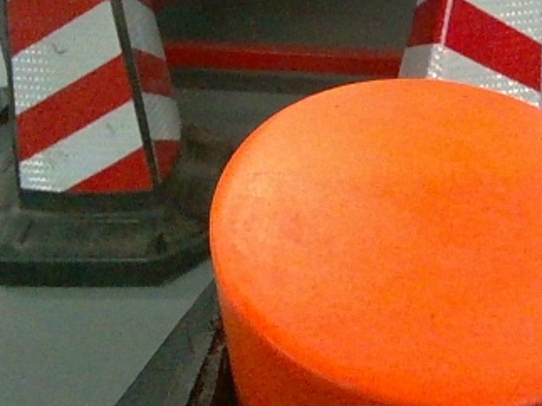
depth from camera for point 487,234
64 millimetres
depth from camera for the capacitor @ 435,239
64 millimetres
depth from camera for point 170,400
74 millimetres
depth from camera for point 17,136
908 millimetres
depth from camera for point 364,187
68 millimetres
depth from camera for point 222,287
66 millimetres
